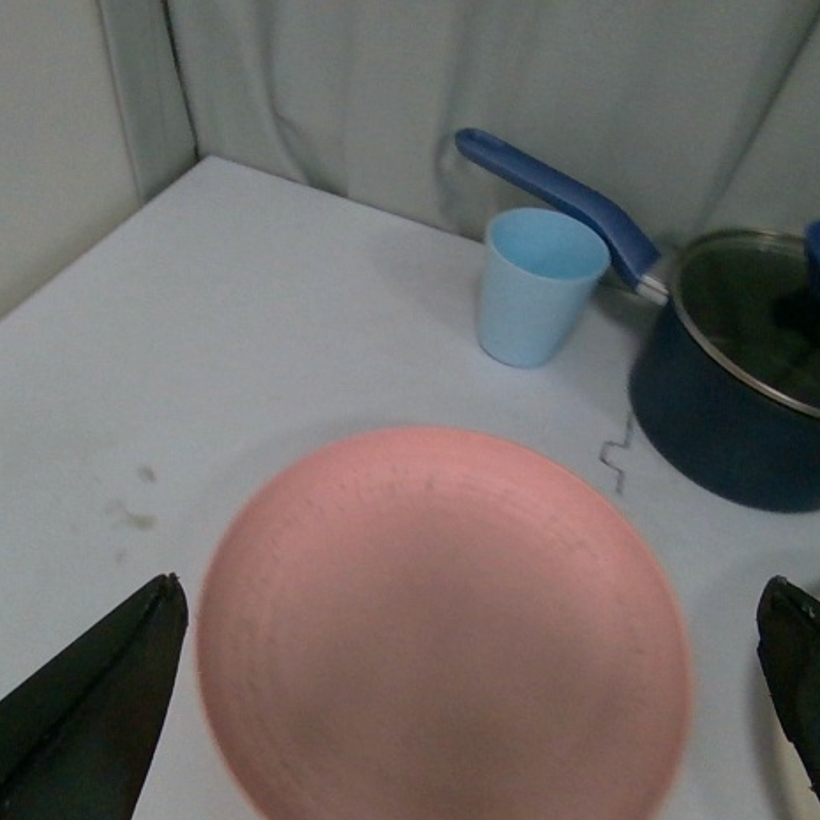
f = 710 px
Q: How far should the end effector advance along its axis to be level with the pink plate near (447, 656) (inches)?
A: about 6.5 in
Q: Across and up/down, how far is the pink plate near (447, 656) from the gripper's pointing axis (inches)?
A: 0.7 in to the right; 7.7 in down
